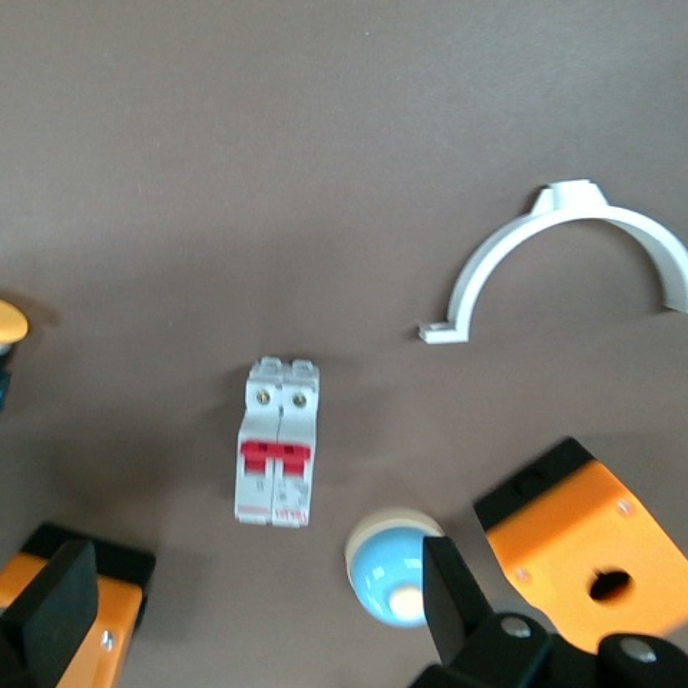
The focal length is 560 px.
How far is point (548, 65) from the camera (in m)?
0.262
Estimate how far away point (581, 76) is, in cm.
26.3
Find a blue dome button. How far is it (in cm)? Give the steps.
Location: (393, 581)
Opposite edges: (377, 620), (401, 507)
Span in the image = √((401 − 377)² + (620 − 507)²) = 116 px
Real span ≈ 6.3 cm
Depth = focal length × real span / span in the image = 560 × 6.3 / 116 = 30.4 cm
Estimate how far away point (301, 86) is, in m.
0.270
